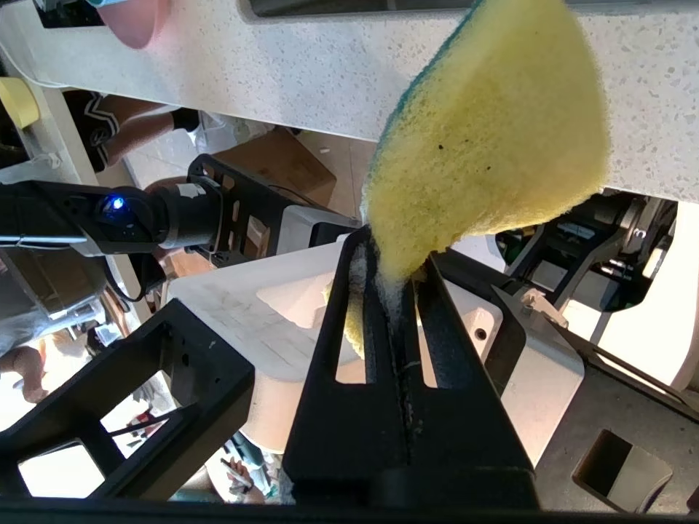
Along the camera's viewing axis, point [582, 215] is 99.9 cm out.
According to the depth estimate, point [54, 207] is 47.8 cm from the camera.
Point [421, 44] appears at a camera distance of 34.1 cm.
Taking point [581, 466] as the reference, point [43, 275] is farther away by 83.5 cm.
